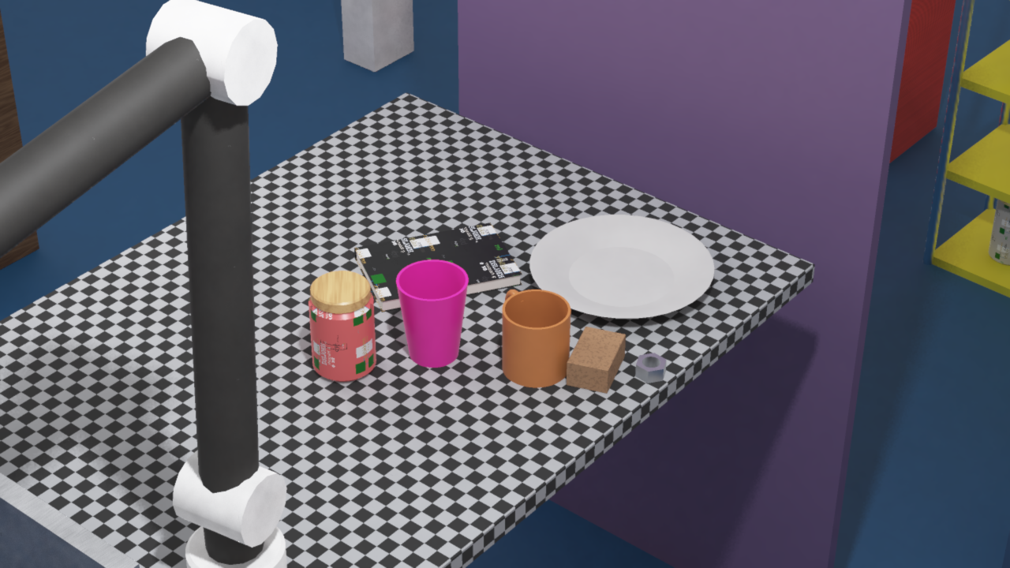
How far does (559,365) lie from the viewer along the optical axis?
7.108ft

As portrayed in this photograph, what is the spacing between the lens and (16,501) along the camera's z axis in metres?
1.59

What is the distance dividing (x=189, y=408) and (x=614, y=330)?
0.50 metres

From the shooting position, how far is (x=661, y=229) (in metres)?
2.41

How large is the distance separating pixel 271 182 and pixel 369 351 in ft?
1.47

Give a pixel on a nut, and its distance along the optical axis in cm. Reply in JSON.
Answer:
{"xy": [650, 368], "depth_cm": 217.5}

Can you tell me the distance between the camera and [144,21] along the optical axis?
455.9 centimetres

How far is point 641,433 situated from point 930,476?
0.58 meters

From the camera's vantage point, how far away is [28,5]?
4.62m

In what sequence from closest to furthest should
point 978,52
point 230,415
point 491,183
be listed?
point 230,415, point 491,183, point 978,52

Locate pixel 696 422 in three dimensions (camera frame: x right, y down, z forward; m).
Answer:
(0.284, 0.206, 2.840)

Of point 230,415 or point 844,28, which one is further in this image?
point 844,28

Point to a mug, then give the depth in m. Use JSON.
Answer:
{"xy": [535, 338], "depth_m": 2.132}

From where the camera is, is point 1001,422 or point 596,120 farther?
point 1001,422

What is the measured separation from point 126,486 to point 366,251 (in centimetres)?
48.3

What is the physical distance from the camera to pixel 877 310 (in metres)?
3.60

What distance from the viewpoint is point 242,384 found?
1.77 metres

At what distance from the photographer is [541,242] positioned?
7.802ft

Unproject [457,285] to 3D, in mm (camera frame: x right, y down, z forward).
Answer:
(-55, 1, 2197)
